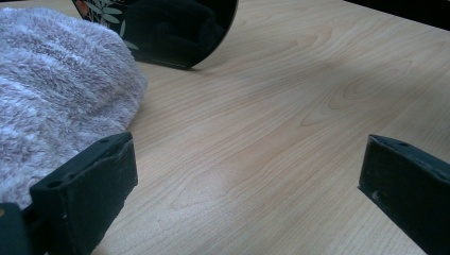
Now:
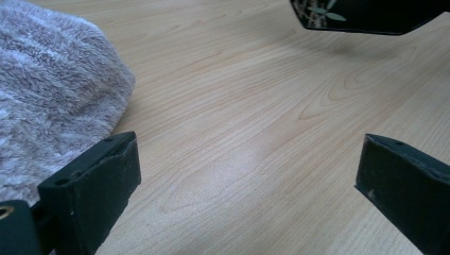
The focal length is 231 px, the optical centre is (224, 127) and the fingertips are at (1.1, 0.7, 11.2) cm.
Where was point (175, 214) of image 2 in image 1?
[184, 211]
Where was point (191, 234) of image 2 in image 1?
[200, 230]
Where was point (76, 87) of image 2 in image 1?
[96, 89]
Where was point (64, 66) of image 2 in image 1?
[86, 69]
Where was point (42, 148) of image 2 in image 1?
[63, 145]
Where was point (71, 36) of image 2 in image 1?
[94, 42]
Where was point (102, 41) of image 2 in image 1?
[121, 48]
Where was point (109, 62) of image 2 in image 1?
[127, 66]
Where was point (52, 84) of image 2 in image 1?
[74, 85]
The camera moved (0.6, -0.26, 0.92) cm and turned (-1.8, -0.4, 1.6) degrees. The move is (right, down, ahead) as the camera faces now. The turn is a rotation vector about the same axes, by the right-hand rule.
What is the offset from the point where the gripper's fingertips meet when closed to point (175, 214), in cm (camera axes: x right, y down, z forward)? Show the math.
Same point in image 1: (184, 211)
Lens distortion: small
Without the rotation = (184, 211) rotated by (1.8, 0.4, -1.6) degrees = (188, 204)
Parallax in x = 188 - 175 = 13 px
Pixels from centre = 188 - 224 = -36 px
Depth = (focal length × move right - pixels from centre × move ahead) / parallax = (231 × 0.6 - (-36) × 0.92) / 13 = (138.6 - (-33.12)) / 13 = 171.72 / 13 = 13.2 cm
Right of the camera = (x - centre x) × depth / focal length = (175 - 224) × 13.2 / 231 = -2.8 cm
Down from the camera = (y - centre y) × depth / focal length = (214 - 127) × 13.2 / 231 = 5.0 cm
Offset = (right, down, depth) - fingertips = (-2.8, 5.0, 13.2) - (1.1, 0.7, 11.2) = (-3.9, 4.3, 2.0) cm
Would closing now pinch that exact spot? no
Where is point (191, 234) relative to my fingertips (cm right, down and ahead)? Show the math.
Same point in image 1: (200, 230)
Lens distortion: small
Without the rotation = (200, 230) rotated by (1.8, 0.4, -1.6) degrees = (205, 222)
Parallax in x = 205 - 191 = 14 px
Pixels from centre = 205 - 224 = -19 px
Depth = (focal length × move right - pixels from centre × move ahead) / parallax = (231 × 0.6 - (-19) × 0.92) / 14 = (138.6 - (-17.48)) / 14 = 156.08 / 14 = 11.1 cm
Right of the camera = (x - centre x) × depth / focal length = (191 - 224) × 11.1 / 231 = -1.6 cm
Down from the camera = (y - centre y) × depth / focal length = (234 - 127) × 11.1 / 231 = 5.1 cm
Offset = (right, down, depth) - fingertips = (-1.6, 5.1, 11.1) - (1.1, 0.7, 11.2) = (-2.7, 4.4, -0.1) cm
Would closing now pinch that exact spot? no
